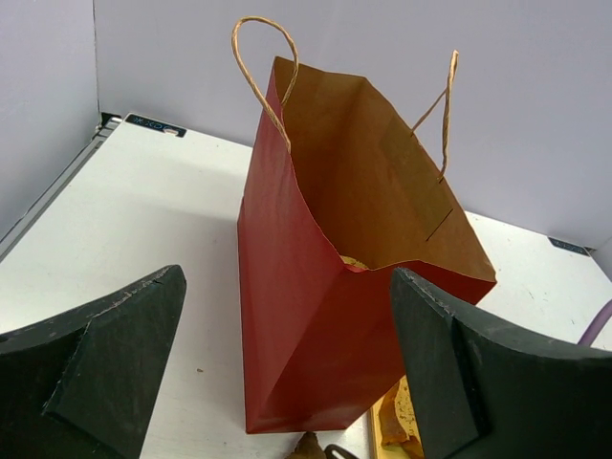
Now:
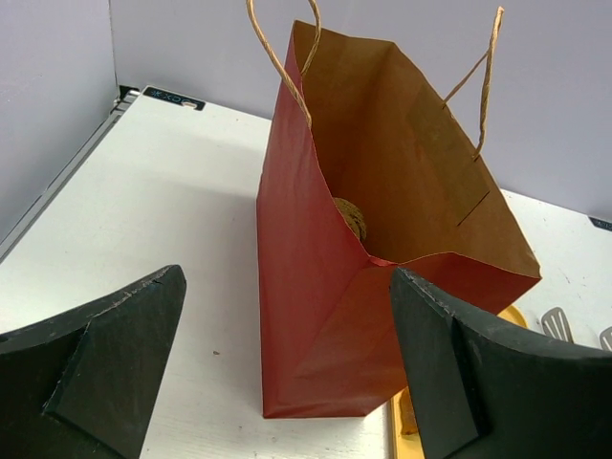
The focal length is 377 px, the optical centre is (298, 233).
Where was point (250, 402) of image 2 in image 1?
[233, 418]
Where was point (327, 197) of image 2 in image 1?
[306, 214]
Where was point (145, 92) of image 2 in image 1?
[127, 119]
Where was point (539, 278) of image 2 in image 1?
[495, 282]
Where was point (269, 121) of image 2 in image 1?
[248, 148]
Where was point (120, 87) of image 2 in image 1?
[103, 114]
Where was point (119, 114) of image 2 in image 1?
[101, 140]
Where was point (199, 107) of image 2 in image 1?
[180, 134]
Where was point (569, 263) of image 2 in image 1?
[532, 280]
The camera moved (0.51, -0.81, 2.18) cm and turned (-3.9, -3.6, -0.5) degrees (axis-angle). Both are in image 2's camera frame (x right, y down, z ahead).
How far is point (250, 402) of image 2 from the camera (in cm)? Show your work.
Same point in image 1: (233, 418)
Lens distortion: small
Corrected for the turn = (233, 418) rotated by (3.9, 3.6, 0.5) degrees = (257, 385)
Parallax in y = 385 - 402 = -17 px
Pixels from centre = 385 - 233 = 152 px
Depth = (focal length · move down - pixels from centre · move ahead) / parallax = (377 · (-0.81) - 152 · 2.18) / (-17) = (-305.37 - 331.36) / (-17) = -636.73 / (-17) = 37.5 cm
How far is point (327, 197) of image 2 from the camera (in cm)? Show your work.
Same point in image 1: (306, 214)
Lens distortion: small
Corrected for the turn = (306, 214) rotated by (3.9, 3.6, 0.5) degrees = (330, 188)
Parallax in y = 188 - 197 = -9 px, too small to triangulate
Estimated depth ≈ 21.7 cm
